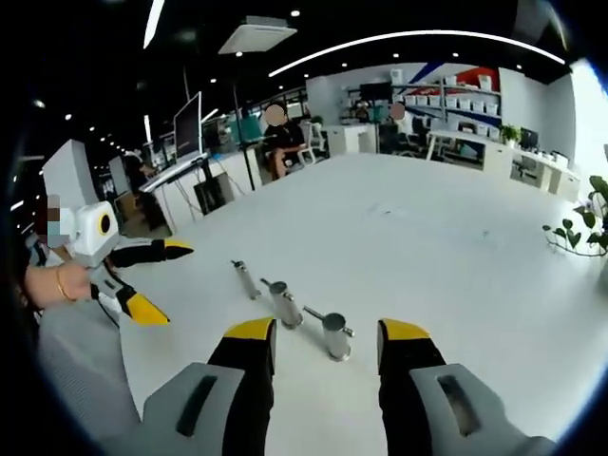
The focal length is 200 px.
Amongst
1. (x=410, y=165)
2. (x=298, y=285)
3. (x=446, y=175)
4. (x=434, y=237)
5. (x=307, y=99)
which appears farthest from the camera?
(x=307, y=99)

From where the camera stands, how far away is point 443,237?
1.052 ft

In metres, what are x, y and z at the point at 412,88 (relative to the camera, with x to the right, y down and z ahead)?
(2.468, -3.694, 3.798)

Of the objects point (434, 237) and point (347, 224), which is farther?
point (347, 224)

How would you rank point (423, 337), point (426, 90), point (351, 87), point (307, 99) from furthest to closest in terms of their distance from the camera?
point (307, 99) > point (351, 87) > point (426, 90) > point (423, 337)

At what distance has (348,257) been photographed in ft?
1.043

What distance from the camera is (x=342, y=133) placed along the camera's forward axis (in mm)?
3166

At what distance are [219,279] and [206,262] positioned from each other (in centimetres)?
7.4

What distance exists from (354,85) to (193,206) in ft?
17.228

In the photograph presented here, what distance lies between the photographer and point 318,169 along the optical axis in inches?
31.69

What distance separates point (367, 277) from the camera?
27.5cm

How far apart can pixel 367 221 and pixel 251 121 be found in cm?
172.2

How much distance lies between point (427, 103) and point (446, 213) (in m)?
5.155

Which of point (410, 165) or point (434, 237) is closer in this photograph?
point (434, 237)

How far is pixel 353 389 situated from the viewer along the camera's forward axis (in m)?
0.147

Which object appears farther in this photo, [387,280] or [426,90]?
[426,90]

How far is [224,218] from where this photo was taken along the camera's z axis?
51.8 centimetres

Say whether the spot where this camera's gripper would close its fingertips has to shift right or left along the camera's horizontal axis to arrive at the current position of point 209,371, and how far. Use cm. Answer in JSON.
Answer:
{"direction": "left", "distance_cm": 4.4}

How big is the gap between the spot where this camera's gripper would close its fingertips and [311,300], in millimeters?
133

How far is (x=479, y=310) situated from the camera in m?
0.182

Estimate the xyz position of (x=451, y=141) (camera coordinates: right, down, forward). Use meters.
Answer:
(2.934, -1.974, 3.349)

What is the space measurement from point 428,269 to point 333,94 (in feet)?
19.541

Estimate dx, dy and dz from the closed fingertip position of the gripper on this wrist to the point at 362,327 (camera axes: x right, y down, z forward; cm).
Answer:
(4.8, 4.8, 8.3)

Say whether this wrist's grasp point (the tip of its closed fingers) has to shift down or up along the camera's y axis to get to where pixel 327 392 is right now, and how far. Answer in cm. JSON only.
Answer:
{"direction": "down", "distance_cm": 9.3}

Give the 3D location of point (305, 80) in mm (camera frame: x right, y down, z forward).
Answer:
(-355, -4458, 4701)

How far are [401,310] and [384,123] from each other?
431.3 centimetres

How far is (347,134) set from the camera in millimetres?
3178
